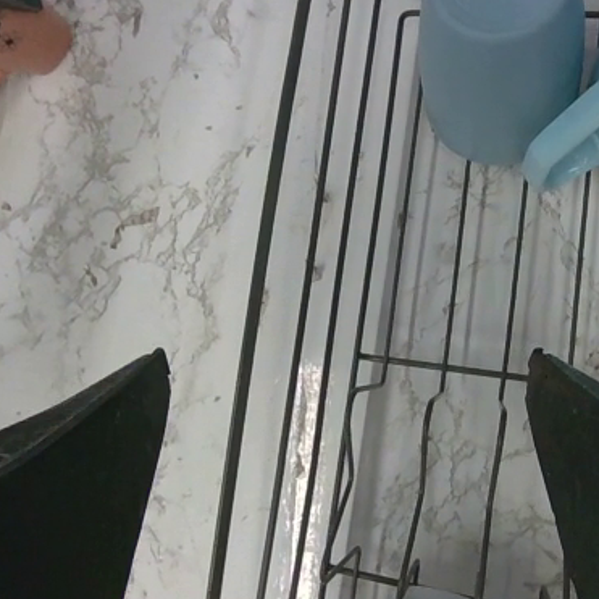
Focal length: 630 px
Operator: If the gripper moves left in the camera's view, relative to the cup is it heading toward it or away from it?
Robot: away from it
Operator: Is the gripper's right side, from the camera's view, the side facing the cup?
Robot: yes
